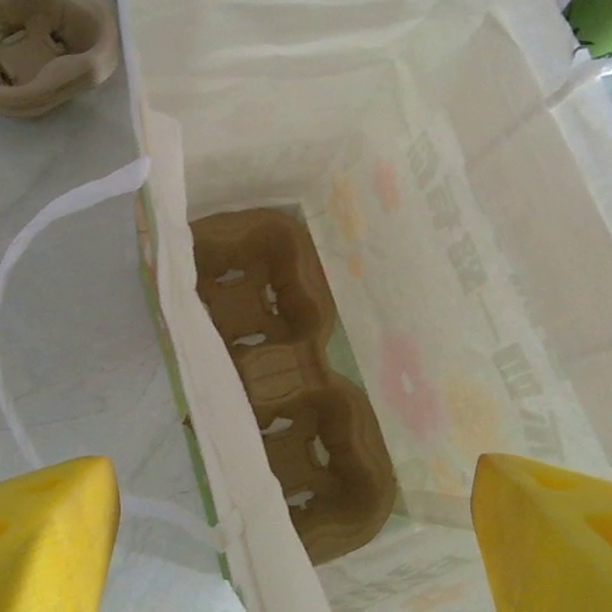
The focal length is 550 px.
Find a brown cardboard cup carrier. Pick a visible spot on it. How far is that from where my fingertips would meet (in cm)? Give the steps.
Where the fingertips would meet: at (294, 485), depth ≈ 9.3 cm
Brown cardboard cup carrier: at (284, 374), depth ≈ 34.8 cm
Forward = object depth − fingertip depth = 34.8 − 9.3 = 25.5 cm
Right of the fingertips ≈ -0.4 cm
Down from the fingertips ≈ 2.6 cm
Total distance = √(forward² + right² + down²) = √(25.5² + (-0.4)² + 2.6²) = 25.6 cm
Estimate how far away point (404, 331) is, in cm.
28.7
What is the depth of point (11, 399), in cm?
33.7
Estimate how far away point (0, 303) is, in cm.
35.0
